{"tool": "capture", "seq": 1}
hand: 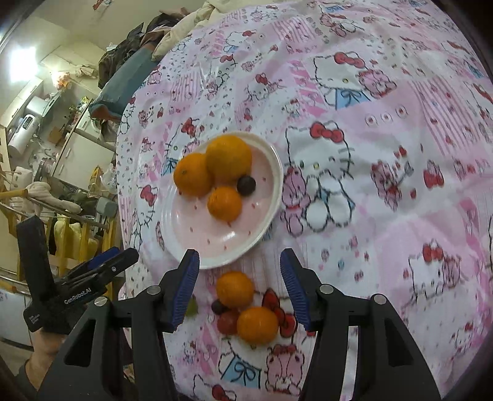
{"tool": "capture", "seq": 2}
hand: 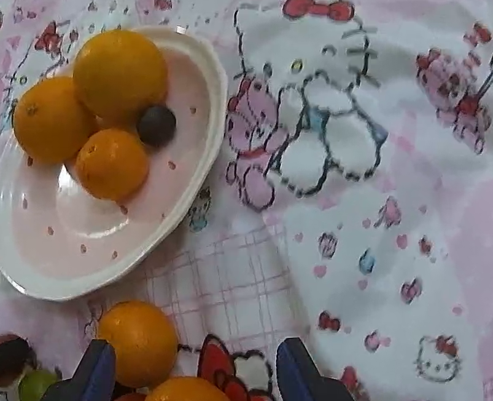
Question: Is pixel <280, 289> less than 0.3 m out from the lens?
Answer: Yes.

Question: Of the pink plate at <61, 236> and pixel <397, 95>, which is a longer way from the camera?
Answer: The pink plate at <61, 236>.

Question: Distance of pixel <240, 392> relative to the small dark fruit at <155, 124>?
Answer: 0.155 m.

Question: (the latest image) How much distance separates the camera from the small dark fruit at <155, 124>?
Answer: 0.219 m.

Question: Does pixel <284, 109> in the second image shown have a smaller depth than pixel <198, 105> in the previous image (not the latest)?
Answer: Yes.

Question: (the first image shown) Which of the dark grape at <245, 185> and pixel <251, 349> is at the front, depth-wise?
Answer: Pixel <251, 349>.

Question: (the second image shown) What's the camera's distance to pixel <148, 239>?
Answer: 0.175 m.

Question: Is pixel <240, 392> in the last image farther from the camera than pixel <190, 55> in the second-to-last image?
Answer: No.

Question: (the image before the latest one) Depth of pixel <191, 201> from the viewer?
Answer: 0.295 m.

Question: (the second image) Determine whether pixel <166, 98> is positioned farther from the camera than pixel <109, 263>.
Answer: Yes.

